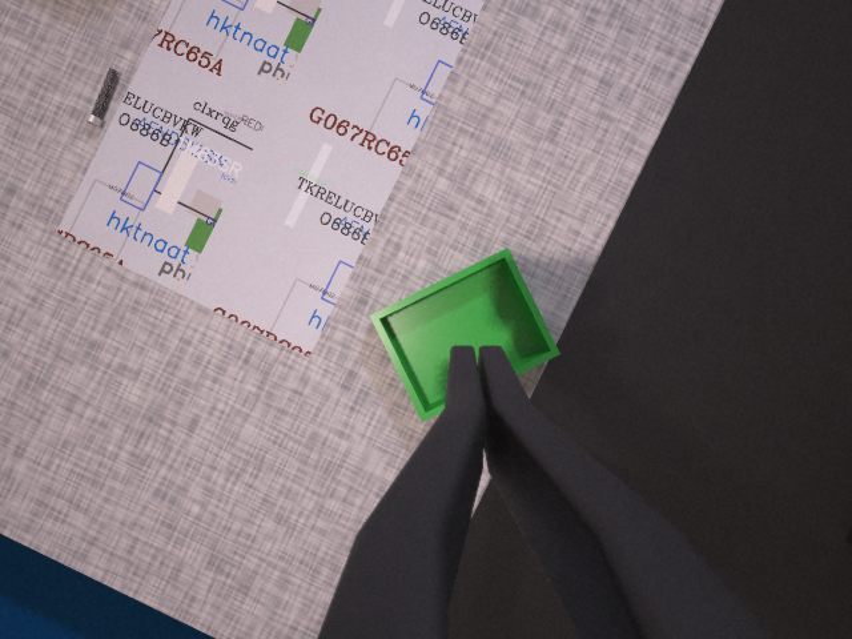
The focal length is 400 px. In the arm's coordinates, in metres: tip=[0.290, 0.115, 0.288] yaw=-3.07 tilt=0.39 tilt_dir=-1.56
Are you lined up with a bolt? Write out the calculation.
Bolt: at (101, 99)
Going straight down, the gripper lands at: (441, 338)
Gap right in the image ≈ -0.247 m
Gap up in the image ≈ 0.176 m
Image right, in the arm's axes = (cos(yaw), sin(yaw)) = (cos(-3.07), sin(-3.07)) = (-0.997, -0.072)
Image up, in the arm's axes = (-sin(yaw), cos(yaw)) = (0.072, -0.997)
Move = gap right · image right + gap up · image up = -0.247 · (-0.997, -0.072) + 0.176 · (0.072, -0.997) = (0.259, -0.158) m
New position = tip + move = (0.290, 0.115) + (0.259, -0.158) = (0.549, -0.043) m
Length of the move = √(0.259² + (-0.158)²) = 0.303 m
Lined up (within 0.02 m)? 0.303 ≥ 0.02, so no
